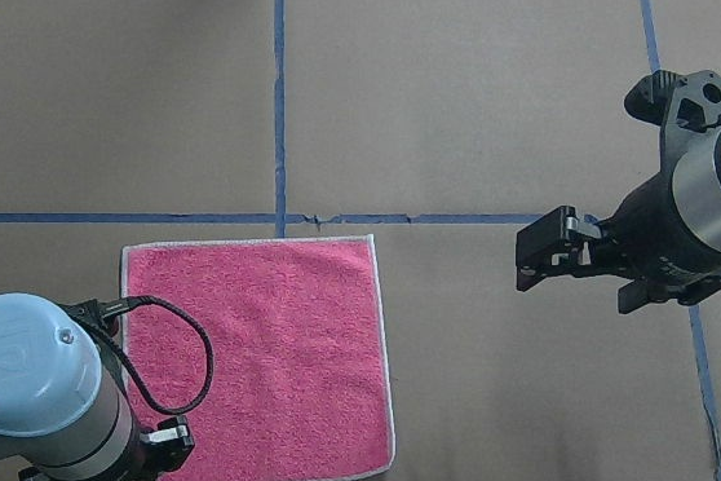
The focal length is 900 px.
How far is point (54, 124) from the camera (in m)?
0.93
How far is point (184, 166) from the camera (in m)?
0.92
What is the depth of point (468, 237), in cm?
89.1
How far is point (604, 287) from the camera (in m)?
0.88
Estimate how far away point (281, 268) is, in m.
0.87
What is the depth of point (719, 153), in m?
0.52
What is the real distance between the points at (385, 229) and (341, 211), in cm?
4.7
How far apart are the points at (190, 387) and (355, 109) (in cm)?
34.2
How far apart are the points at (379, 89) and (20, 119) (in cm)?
37.5
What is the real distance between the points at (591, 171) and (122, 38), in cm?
51.5
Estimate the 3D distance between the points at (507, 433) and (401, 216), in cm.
23.7
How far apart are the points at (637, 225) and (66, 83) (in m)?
0.61
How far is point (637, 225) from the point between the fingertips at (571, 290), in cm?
14.4
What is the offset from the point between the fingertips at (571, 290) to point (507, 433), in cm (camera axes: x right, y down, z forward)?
-3.1, 12.7, 9.2
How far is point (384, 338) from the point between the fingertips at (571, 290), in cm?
19.1
